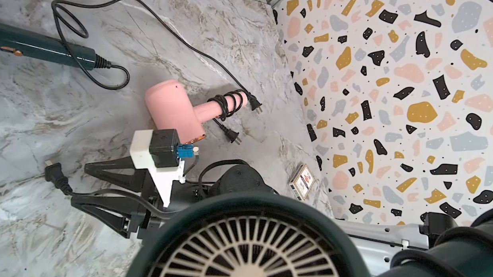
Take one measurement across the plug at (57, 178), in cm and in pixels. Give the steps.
Physical size ≈ 5.7 cm
Endpoints: (47, 160), (65, 194)
Apparent size = √((65 − 47)² + (194 − 160)²) = 38 px
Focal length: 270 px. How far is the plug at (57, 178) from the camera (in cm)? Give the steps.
Depth = focal length × physical size / apparent size = 270 × 5.7 / 38 = 40.5 cm
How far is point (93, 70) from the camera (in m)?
0.45
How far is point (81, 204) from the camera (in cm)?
31.8
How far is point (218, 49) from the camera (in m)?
0.66
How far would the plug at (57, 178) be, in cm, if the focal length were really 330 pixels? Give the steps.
Depth = focal length × physical size / apparent size = 330 × 5.7 / 38 = 49.5 cm
